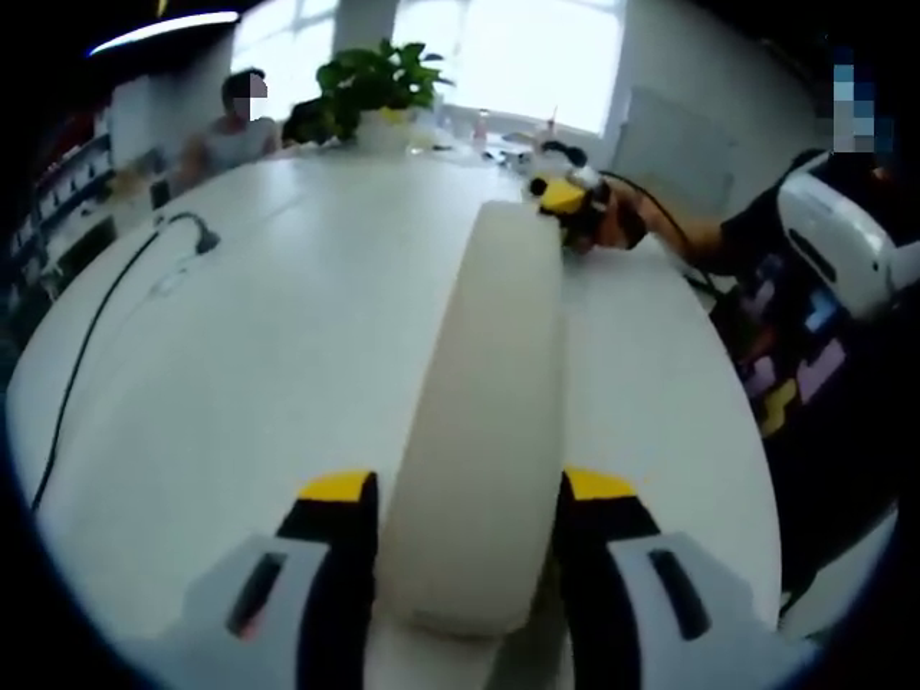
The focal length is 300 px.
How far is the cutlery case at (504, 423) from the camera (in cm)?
11.1
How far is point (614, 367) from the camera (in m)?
0.189
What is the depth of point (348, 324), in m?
0.189
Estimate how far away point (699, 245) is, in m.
0.316
